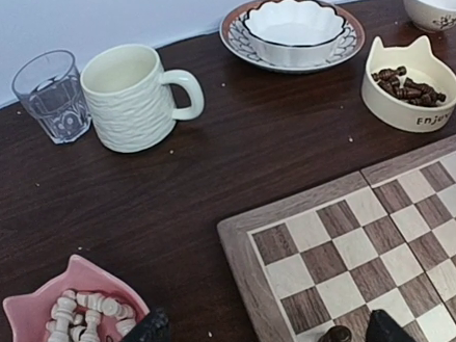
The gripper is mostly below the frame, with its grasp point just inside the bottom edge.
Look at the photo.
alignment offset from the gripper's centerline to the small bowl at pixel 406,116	15.9cm to the right / 3.8cm down
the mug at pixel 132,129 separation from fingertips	30.2cm
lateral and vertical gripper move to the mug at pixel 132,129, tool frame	14.3cm to the left / 4.0cm down
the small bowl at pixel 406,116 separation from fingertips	34.1cm
